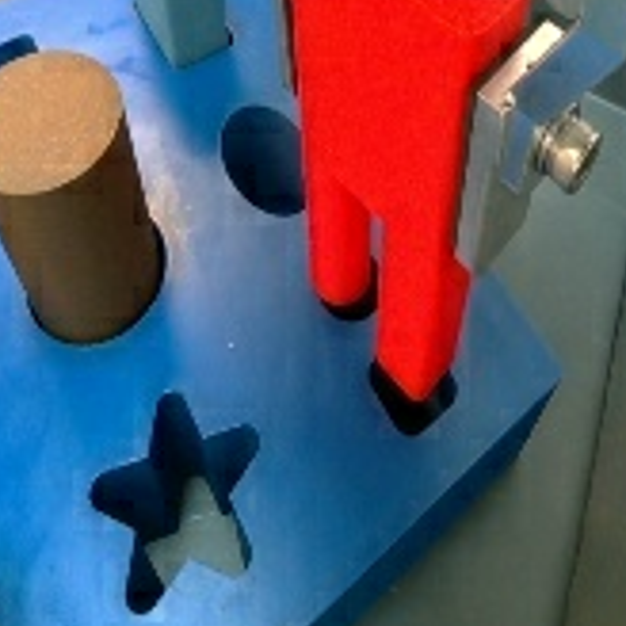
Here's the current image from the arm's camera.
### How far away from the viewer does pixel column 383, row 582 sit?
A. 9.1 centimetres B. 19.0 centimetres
B

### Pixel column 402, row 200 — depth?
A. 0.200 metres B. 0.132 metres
B

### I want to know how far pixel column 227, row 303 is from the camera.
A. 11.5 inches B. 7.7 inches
B

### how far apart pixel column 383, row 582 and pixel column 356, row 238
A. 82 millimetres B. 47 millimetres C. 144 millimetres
A

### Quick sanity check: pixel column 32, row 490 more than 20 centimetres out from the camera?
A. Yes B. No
B

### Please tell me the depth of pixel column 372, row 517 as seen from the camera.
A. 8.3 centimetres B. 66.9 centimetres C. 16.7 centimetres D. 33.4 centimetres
C

